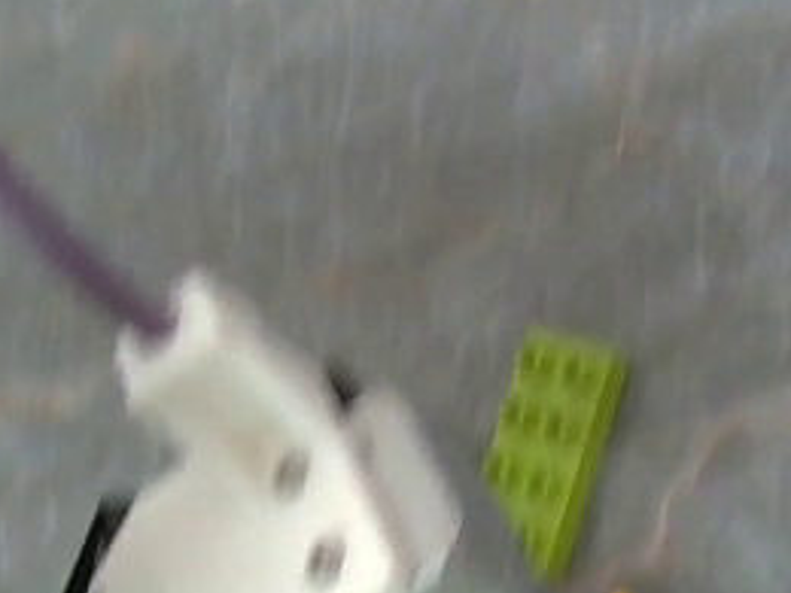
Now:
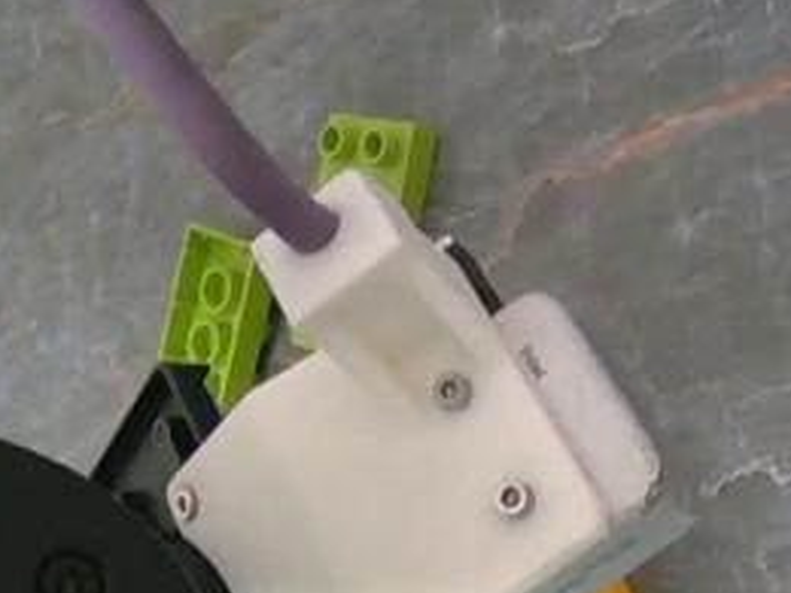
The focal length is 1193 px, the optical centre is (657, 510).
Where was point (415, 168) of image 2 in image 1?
[608, 395]
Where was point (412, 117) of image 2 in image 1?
[609, 345]
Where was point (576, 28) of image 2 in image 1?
[781, 283]
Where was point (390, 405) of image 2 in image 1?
moved
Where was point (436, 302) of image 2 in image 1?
moved
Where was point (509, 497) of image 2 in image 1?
moved
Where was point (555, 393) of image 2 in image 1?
moved
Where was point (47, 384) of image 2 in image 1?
hidden
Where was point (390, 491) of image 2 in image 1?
moved
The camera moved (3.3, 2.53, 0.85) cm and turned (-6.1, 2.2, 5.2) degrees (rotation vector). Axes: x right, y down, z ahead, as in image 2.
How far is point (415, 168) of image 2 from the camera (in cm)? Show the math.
In image 1: (608, 395)
Lens distortion: small
Without the rotation = (608, 395) rotated by (6.1, -2.2, -5.2) degrees = (545, 272)
Shift in x = 545 - 415 = 130 px
Pixels from centre = 545 - 657 = -112 px
Depth = (focal length · move right - pixels from centre · move ahead) / shift = (1193 · 3.3 - (-112) · 0.85) / 130 = (3936.9 - (-95.2)) / 130 = 4032.1 / 130 = 31.0 cm
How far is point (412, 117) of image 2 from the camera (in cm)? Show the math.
In image 1: (609, 345)
Lens distortion: small
Without the rotation = (609, 345) rotated by (6.1, -2.2, -5.2) degrees = (541, 220)
Shift in x = 541 - 412 = 129 px
Pixels from centre = 541 - 657 = -116 px
Depth = (focal length · move right - pixels from centre · move ahead) / shift = (1193 · 3.3 - (-116) · 0.85) / 129 = (3936.9 - (-98.6)) / 129 = 4035.5 / 129 = 31.3 cm
